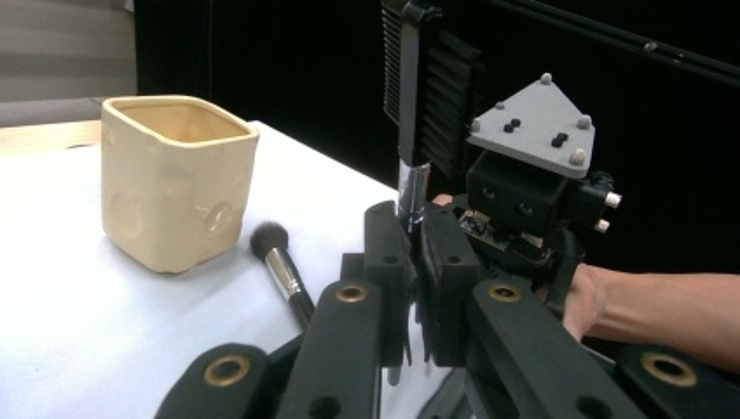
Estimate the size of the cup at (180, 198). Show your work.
Real span ~ 13.4 cm
Edges: (180, 96), (180, 271)
Apparent span = 271 - 96 = 175 px
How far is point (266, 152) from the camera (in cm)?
51.8
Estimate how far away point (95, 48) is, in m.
1.330
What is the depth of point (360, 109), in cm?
93.6
